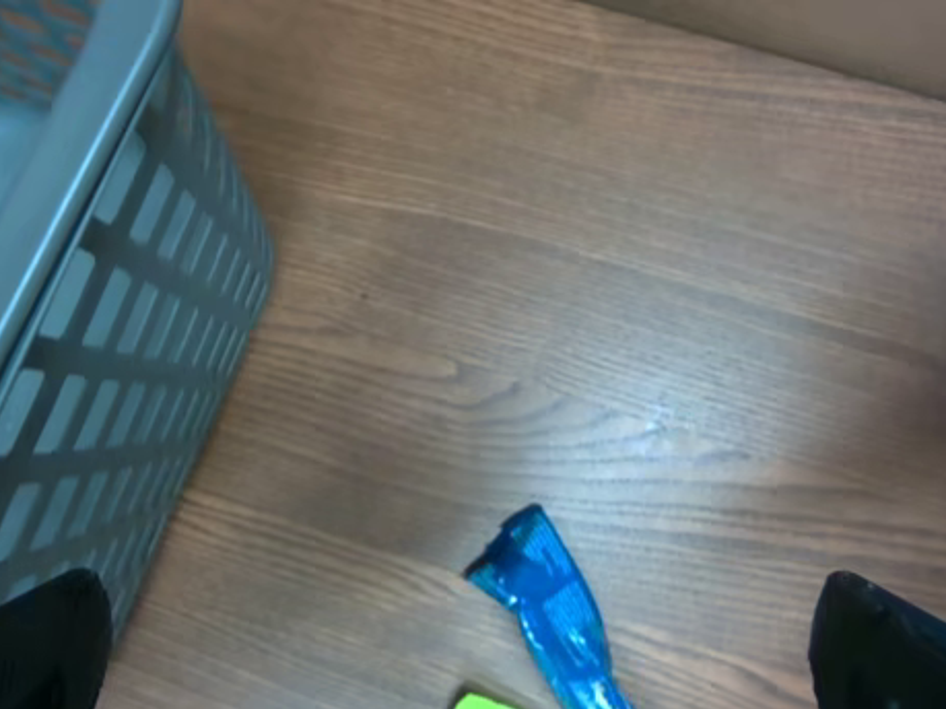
does the gripper's pointing line pass within 4.2 cm of the grey basket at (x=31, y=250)
=> no
What's the approach distance from the fingertips to the grey basket? In centimetres, please. Digits only.
=> 7.6
